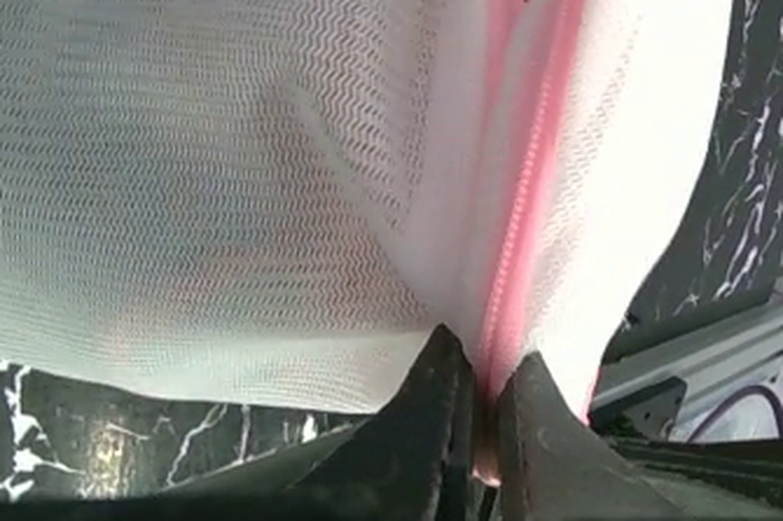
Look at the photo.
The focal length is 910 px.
Question: Tell me whether the jaws would still fall short of the bag at (150, 52) once pushed 6 centimeters along their axis.
(A) No (B) Yes
Answer: (A) No

Question: I need to line up with the bag at (150, 52). How far sideways?
(A) right by 5.5 centimeters (B) left by 5.5 centimeters
Answer: (B) left by 5.5 centimeters

